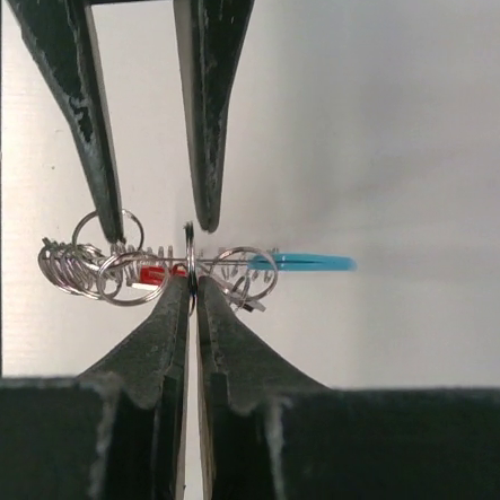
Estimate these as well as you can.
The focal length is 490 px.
[request] how much left or right till im lined up with the blue segment
Options: left by 6.8 centimeters | right by 6.8 centimeters
[reply] right by 6.8 centimeters
[request] How far ahead of the fingertips is the blue segment, measured along the gripper's pointing direction?
Options: 22.3 centimeters | 11.6 centimeters | 6.1 centimeters
[reply] 11.6 centimeters
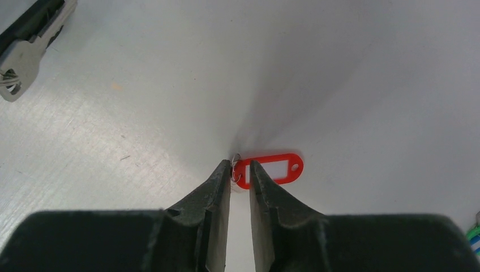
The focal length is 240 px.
[request] how much left or right till im lined up with the red tag
Options: right by 3.0 centimeters | left by 3.0 centimeters
[reply] right by 3.0 centimeters
[request] How far ahead of the fingertips is the red tag, measured along the gripper's pointing direction?
[reply] 0.8 centimeters
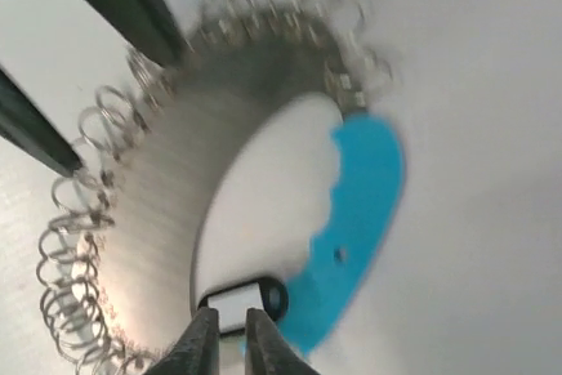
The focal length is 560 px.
[request] how much left or right till im lined up with the glossy blue plastic segment
Options: right by 4.8 centimeters | left by 4.8 centimeters
[reply] right by 4.8 centimeters
[request] How far ahead of the fingertips is the glossy blue plastic segment, measured along the gripper's pointing direction?
Options: 3.3 centimeters | 15.5 centimeters | 7.2 centimeters | 1.5 centimeters
[reply] 7.2 centimeters
